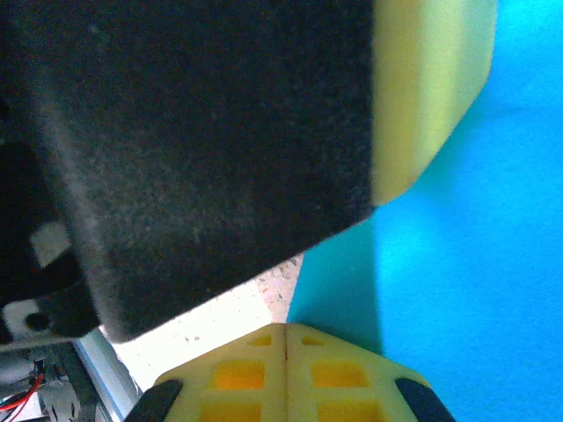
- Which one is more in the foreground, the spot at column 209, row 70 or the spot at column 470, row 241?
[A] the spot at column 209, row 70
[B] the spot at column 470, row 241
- [A] the spot at column 209, row 70
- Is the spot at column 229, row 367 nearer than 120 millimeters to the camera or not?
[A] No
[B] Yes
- [B] Yes
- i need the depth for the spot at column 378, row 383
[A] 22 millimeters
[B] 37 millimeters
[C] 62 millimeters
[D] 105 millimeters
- [C] 62 millimeters
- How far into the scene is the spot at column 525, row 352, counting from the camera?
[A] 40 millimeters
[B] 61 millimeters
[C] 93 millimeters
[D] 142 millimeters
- [B] 61 millimeters
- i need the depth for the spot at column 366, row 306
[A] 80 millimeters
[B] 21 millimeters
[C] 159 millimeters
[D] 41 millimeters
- [A] 80 millimeters
